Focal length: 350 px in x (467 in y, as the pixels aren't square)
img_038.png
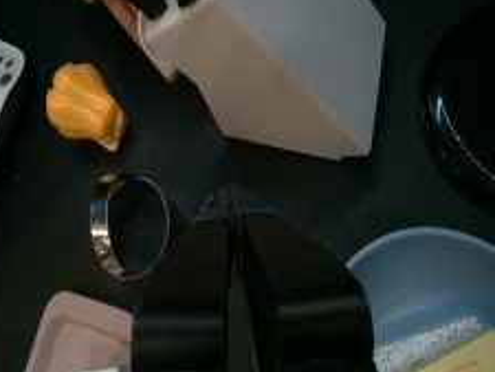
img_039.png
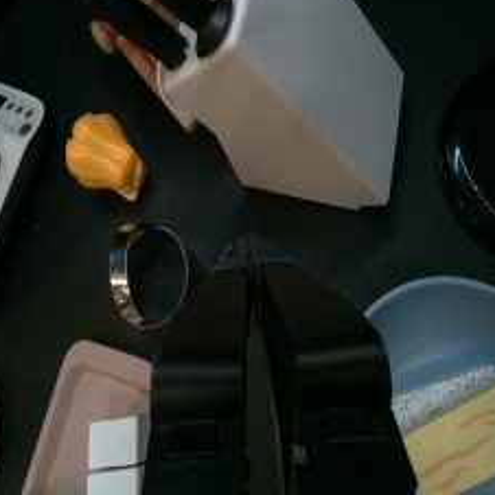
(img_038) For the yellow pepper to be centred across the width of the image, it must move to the right.
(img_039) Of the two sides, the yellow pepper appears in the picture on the left.
